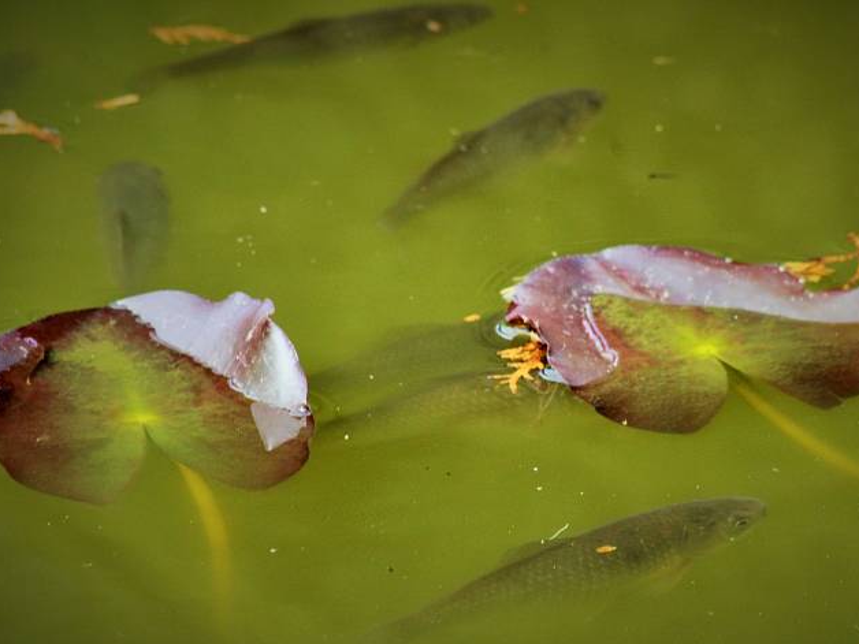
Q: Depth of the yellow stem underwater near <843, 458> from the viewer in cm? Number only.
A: 78.7
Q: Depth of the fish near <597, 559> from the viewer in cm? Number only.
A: 75.0
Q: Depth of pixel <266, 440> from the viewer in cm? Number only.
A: 75.2
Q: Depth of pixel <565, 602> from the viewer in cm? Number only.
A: 74.0
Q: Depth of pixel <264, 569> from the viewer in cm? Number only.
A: 73.9
